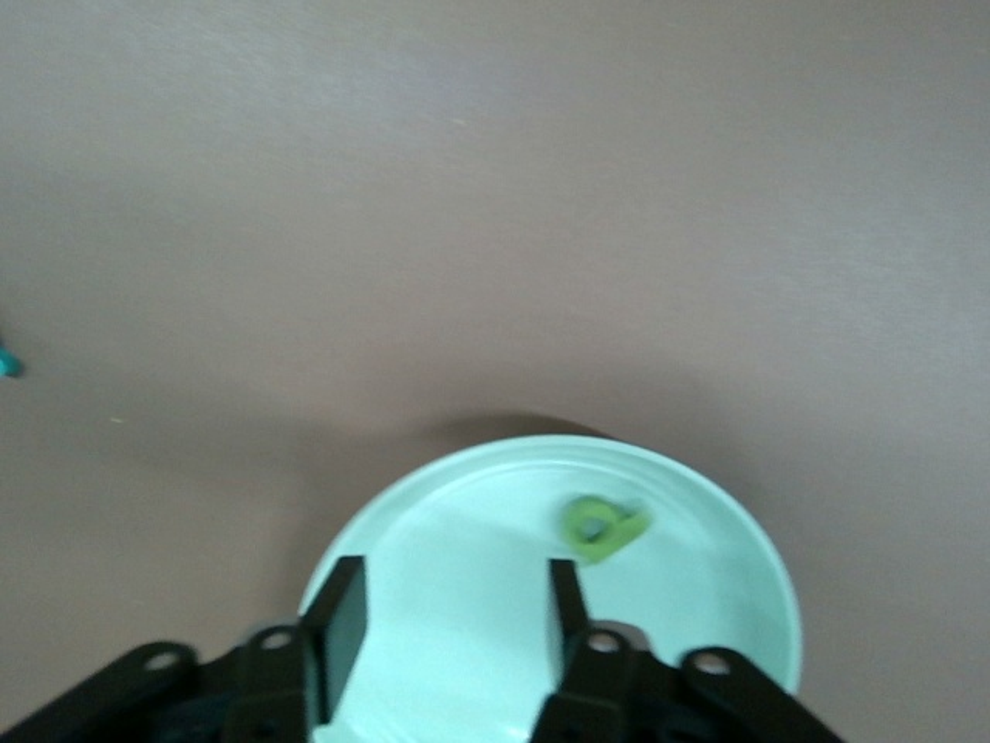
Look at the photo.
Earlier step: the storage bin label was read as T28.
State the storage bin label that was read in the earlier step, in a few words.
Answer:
T28
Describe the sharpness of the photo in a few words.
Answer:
Soft and somewhat blurry
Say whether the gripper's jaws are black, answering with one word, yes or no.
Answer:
Yes
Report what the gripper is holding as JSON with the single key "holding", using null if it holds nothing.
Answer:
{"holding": null}
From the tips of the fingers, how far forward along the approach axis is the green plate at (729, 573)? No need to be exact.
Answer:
73 millimeters.
